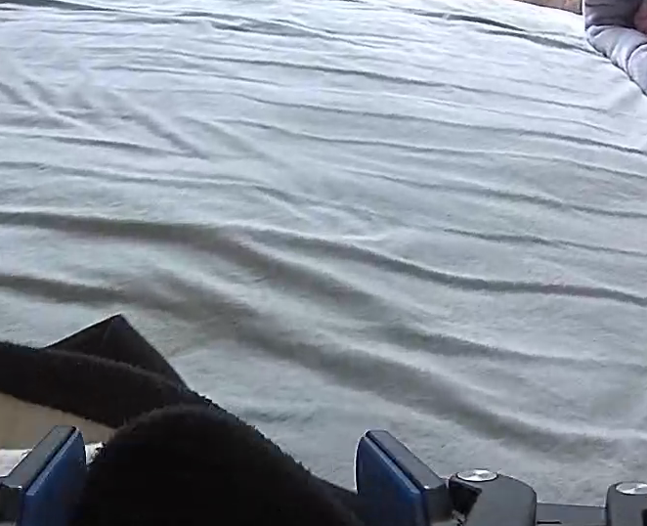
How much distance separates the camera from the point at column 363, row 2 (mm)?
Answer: 957 mm
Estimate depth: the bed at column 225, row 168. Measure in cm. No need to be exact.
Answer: 44 cm
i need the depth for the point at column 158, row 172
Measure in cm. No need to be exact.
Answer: 42 cm
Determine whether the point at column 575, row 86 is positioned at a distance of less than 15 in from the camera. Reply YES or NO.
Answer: NO
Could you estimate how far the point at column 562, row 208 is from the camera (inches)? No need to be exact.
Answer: 18 in
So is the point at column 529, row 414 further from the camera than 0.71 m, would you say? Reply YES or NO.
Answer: NO
